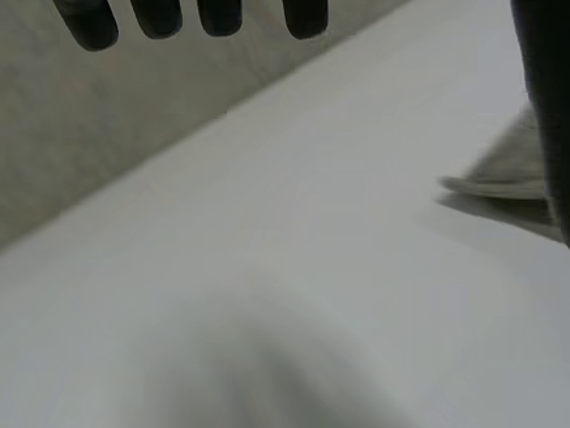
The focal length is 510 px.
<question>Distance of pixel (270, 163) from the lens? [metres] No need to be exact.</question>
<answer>0.51 metres</answer>
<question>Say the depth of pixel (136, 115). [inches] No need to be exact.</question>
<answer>26 inches</answer>
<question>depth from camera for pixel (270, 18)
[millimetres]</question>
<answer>714 millimetres</answer>
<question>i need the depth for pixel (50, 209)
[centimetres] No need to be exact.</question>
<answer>64 centimetres</answer>
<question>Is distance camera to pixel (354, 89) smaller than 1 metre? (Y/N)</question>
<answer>Y</answer>
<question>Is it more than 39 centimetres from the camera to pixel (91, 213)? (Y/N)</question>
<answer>Y</answer>
